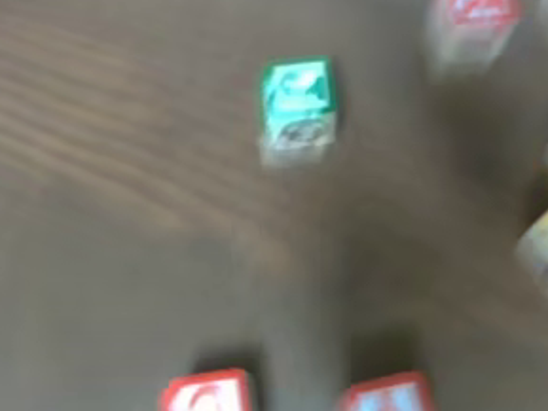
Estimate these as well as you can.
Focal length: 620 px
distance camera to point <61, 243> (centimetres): 29.3
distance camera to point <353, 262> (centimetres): 27.7
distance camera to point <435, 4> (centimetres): 31.9
